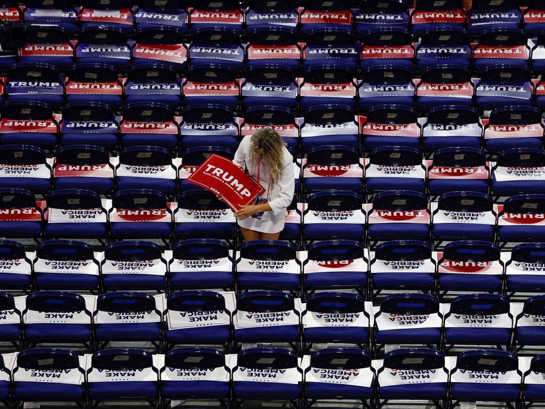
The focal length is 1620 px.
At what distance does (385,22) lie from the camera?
744 inches

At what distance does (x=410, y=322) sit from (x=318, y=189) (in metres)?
2.63

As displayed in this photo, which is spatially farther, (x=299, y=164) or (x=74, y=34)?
(x=74, y=34)

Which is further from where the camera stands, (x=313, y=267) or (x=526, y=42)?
(x=526, y=42)

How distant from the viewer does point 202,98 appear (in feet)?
56.1

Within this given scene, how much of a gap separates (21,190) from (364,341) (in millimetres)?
3513

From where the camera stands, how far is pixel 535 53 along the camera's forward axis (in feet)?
59.4

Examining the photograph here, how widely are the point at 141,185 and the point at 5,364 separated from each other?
3.09 metres

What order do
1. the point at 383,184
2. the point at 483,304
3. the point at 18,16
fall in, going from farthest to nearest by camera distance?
the point at 18,16 > the point at 383,184 > the point at 483,304

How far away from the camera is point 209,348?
12.4 metres

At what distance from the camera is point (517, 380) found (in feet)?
41.4

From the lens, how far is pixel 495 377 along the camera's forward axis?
12.6 m

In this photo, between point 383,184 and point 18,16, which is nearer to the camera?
point 383,184

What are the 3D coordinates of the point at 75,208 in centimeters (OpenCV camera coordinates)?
(-178, 4, 1465)

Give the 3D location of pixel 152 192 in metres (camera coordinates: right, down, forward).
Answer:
(-1.07, -0.11, 14.49)

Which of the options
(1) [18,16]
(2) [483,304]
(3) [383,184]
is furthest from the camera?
(1) [18,16]

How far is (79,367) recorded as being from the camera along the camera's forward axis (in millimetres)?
12551

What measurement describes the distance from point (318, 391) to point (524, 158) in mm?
4021

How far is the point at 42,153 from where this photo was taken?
15483mm

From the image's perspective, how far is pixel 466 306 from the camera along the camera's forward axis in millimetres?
13043

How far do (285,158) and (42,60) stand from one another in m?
5.04

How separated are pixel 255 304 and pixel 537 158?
380cm

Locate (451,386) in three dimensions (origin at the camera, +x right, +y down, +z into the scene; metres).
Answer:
(1.39, 1.41, 12.60)
